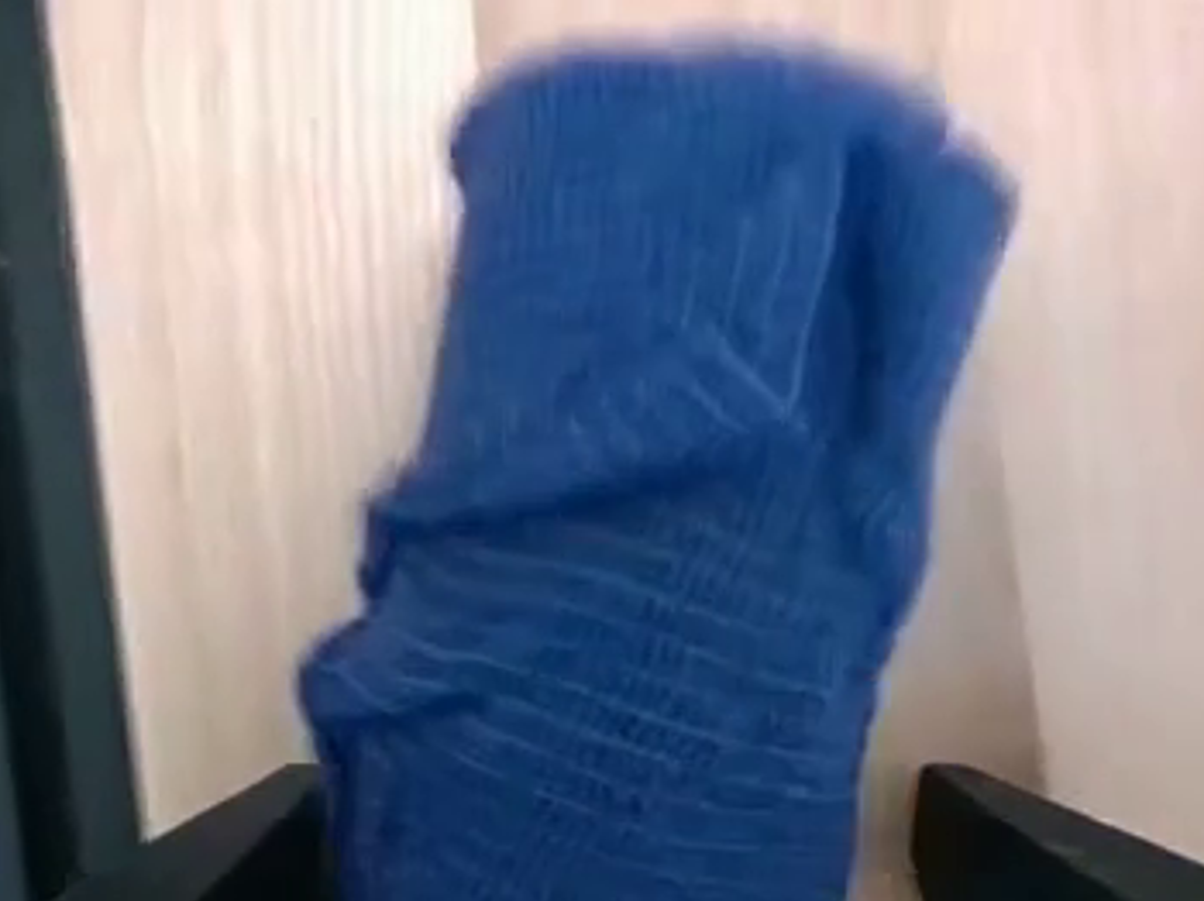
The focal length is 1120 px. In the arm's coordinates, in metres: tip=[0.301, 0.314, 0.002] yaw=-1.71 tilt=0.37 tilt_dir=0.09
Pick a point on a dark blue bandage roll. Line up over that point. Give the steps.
Dark blue bandage roll: at (645, 644)
Where the gripper would land: (619, 809)
Gap right in the image ≈ 0.001 m
Gap up in the image ≈ 0.017 m
Image right, in the arm's axes = (cos(yaw), sin(yaw)) = (cos(-1.71), sin(-1.71)) = (-0.139, -0.990)
Image up, in the arm's axes = (-sin(yaw), cos(yaw)) = (0.990, -0.139)
Move = gap right * image right + gap up * image up = 0.001 * (-0.139, -0.990) + 0.017 * (0.990, -0.139) = (0.017, -0.003) m
New position = tip + move = (0.301, 0.314) + (0.017, -0.003) = (0.318, 0.311) m
Length of the move = sqrt(0.017^2 + (-0.003)^2) = 0.017 m
Already lined up (within 0.02 m)? 0.017 < 0.02, so yes
